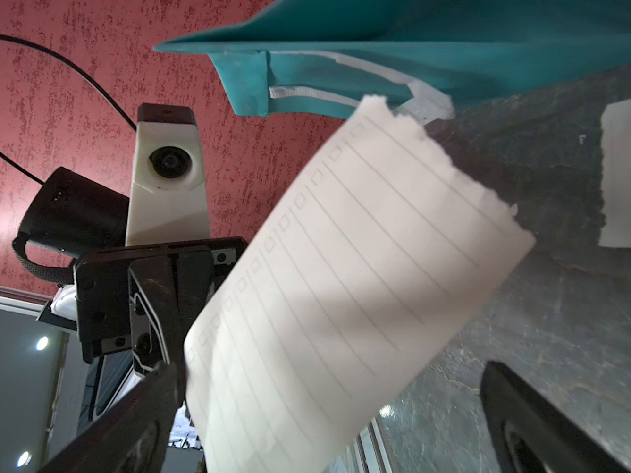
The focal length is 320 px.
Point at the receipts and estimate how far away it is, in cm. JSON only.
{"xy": [357, 279], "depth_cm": 9.5}
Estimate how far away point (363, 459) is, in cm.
34.4
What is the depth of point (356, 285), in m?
0.10
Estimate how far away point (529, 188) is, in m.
0.22
